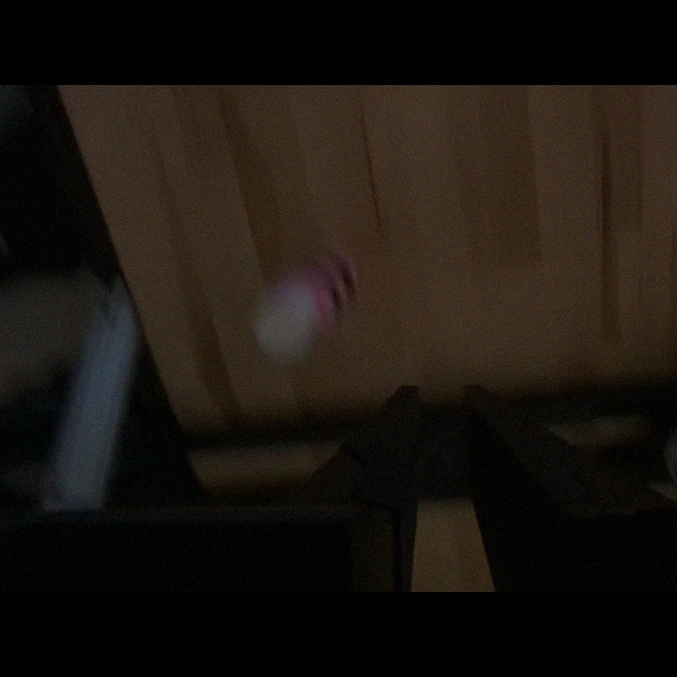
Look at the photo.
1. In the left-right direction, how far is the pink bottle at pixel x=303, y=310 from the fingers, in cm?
5.7 cm to the left.
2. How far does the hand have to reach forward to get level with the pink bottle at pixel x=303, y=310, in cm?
Roughly 11.5 cm.
